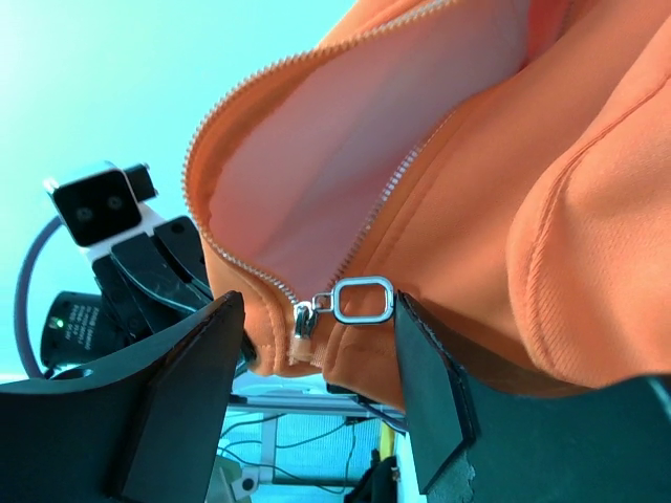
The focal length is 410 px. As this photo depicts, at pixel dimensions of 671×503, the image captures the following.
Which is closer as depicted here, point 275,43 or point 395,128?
point 395,128

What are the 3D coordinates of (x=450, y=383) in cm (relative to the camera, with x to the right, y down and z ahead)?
(2.2, 2.4, 7.9)

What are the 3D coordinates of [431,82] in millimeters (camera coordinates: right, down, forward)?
(33, -60, 140)

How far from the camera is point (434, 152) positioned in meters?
0.148

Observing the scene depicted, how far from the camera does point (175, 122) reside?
27.65 inches

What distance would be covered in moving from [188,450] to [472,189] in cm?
11.7

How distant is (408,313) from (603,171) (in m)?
0.063

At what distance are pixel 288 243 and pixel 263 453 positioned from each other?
2.723 ft

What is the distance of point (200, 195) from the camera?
0.137 meters

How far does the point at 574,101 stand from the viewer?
13.6 centimetres

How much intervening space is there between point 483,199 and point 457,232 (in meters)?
0.014

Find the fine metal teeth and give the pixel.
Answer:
[405,168]

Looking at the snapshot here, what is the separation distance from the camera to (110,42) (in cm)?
66.6

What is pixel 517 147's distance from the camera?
140 mm

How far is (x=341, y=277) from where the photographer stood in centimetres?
15.6

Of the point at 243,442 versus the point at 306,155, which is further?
the point at 243,442

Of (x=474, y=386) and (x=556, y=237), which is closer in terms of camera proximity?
(x=474, y=386)

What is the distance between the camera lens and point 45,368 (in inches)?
11.31
